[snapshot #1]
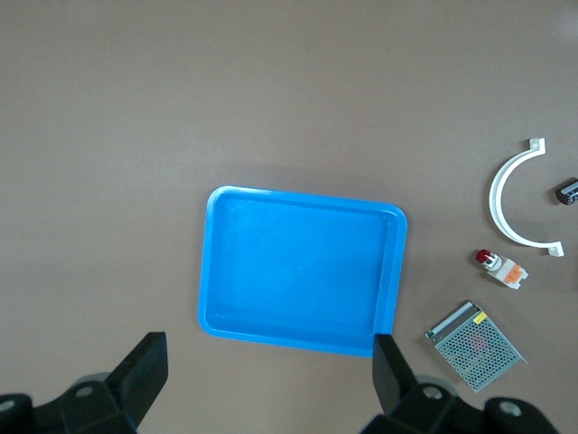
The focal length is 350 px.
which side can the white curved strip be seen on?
right

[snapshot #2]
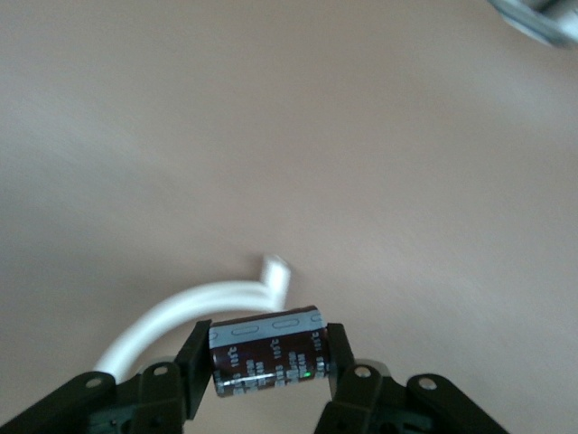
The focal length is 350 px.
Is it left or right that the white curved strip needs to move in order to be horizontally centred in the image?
right

